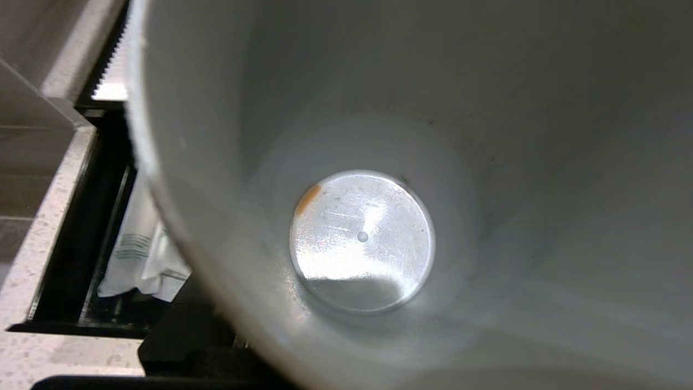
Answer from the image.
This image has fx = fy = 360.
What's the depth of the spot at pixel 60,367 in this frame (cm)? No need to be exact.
Depth: 24 cm.
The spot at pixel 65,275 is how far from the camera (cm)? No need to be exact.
About 23 cm.
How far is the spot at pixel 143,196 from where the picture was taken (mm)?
Estimated at 263 mm.
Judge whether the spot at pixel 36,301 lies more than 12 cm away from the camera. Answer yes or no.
Yes
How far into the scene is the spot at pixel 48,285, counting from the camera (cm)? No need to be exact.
Somewhere near 23 cm.
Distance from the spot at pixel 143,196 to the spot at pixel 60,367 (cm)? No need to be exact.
Straight line: 12 cm.
